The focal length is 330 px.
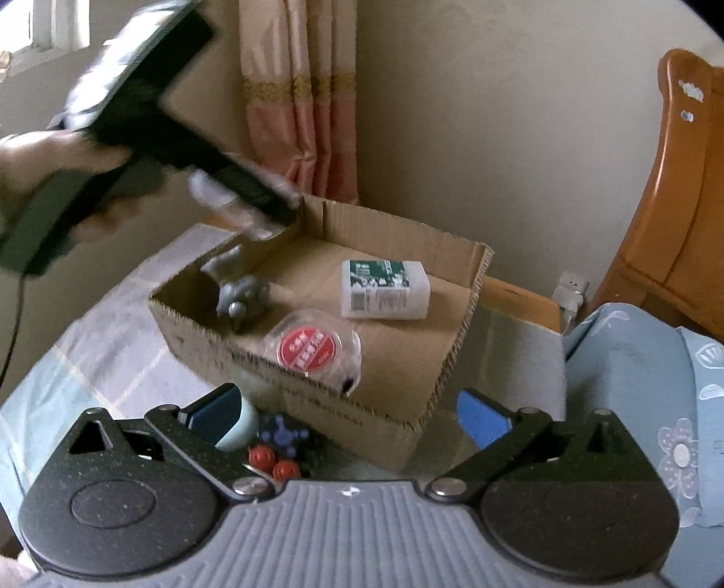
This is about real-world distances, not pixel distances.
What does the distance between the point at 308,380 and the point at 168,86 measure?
184 millimetres

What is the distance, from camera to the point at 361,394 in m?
0.28

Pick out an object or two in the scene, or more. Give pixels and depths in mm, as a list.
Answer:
- round red-labelled container (312, 348): 258 mm

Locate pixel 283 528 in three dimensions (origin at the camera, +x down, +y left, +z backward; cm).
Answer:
(3.5, 1.1, -4.5)

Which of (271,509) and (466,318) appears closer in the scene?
(271,509)

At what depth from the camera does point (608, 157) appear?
0.56 m

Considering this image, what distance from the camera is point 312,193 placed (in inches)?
29.36

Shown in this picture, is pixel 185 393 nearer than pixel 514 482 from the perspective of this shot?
No

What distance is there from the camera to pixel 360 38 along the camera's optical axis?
2.261 feet

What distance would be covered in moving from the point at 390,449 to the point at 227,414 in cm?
12.9

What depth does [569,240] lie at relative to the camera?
745 mm

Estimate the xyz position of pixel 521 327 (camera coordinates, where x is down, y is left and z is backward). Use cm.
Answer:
(2.0, -20.1, -36.0)

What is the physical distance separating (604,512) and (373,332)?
0.29m

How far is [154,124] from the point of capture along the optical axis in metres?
0.13

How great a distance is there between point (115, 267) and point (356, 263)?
0.53 meters

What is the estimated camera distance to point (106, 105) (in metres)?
0.10

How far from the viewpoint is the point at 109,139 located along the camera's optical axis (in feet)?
0.37

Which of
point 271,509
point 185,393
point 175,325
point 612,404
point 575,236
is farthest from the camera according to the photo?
point 575,236
